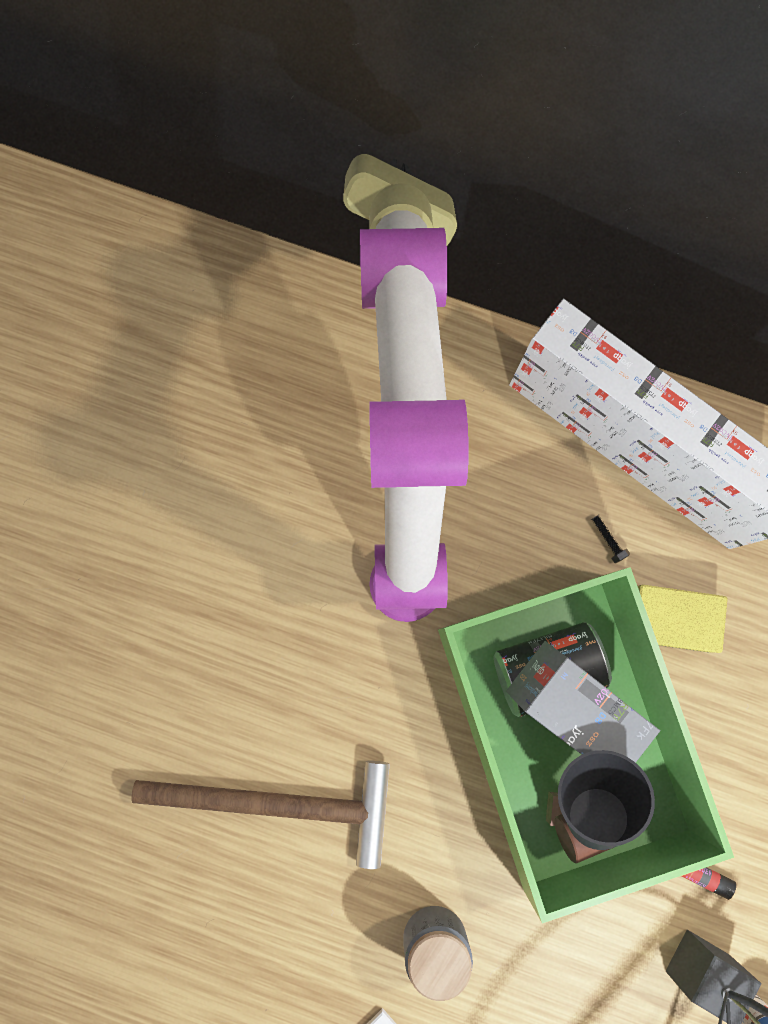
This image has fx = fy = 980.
camera-to-bolt at (611, 541) distance (millimetres) = 1105
the box at (579, 706) depth from viewpoint (millimetres) = 958
estimated depth of the surface at (520, 317) (millimetres) = 1427
farther target (the sponge at (685, 618), the surface at (416, 337)) = sponge at (685, 618)
distance from camera to the surface at (259, 803) (millimetres) = 1054
the surface at (469, 386) vs the surface at (633, 754) nearer camera = surface at (633, 754)
the surface at (489, 708) depth from viewpoint (millimetres) = 1090
